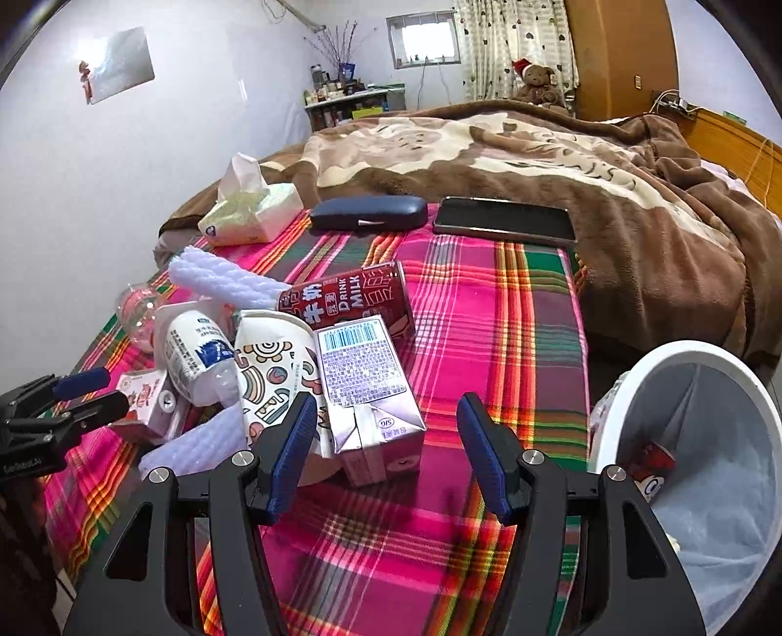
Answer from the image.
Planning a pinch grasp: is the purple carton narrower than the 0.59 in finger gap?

No.

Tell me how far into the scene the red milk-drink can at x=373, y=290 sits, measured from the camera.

Approximately 7 in.

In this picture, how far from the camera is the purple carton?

Approximately 4 in.

